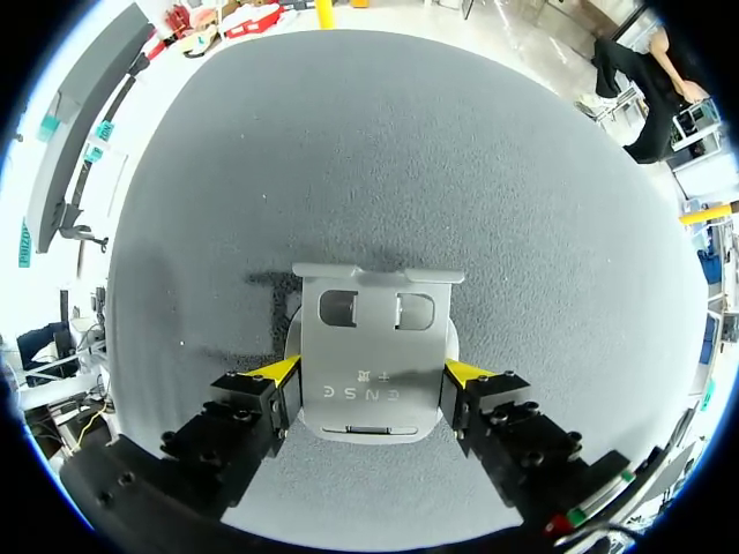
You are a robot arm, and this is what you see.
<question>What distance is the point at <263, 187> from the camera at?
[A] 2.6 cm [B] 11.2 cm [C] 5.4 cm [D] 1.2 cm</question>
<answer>[B]</answer>
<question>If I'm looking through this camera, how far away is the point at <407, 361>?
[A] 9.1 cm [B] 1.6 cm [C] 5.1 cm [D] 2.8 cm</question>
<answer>[A]</answer>
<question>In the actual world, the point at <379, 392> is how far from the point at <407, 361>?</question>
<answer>1.7 cm</answer>
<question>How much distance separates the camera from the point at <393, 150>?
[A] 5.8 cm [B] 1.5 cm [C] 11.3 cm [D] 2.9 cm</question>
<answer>[C]</answer>
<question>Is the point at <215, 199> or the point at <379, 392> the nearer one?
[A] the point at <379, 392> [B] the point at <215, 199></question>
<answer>[A]</answer>
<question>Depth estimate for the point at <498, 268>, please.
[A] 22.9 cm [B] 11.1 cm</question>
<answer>[B]</answer>
